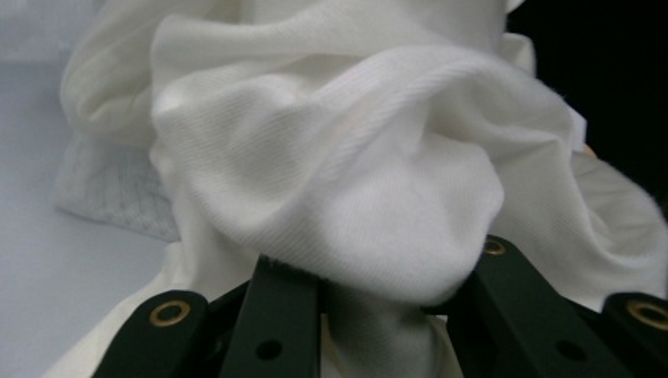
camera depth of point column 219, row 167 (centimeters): 7.5
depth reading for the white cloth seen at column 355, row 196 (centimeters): 6.7
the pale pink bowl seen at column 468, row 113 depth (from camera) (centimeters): Not in frame.
